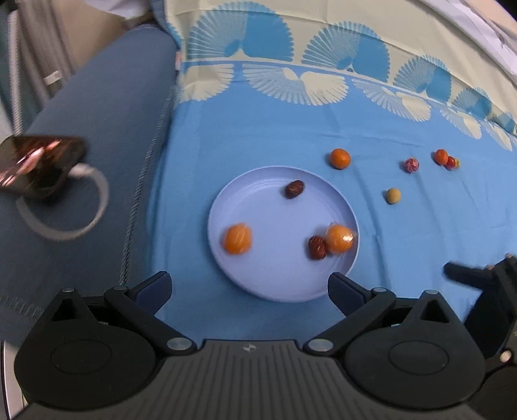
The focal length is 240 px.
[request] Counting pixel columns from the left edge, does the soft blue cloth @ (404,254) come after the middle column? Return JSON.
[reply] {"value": "yes"}
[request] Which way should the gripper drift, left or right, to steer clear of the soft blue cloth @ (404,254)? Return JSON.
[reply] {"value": "left"}
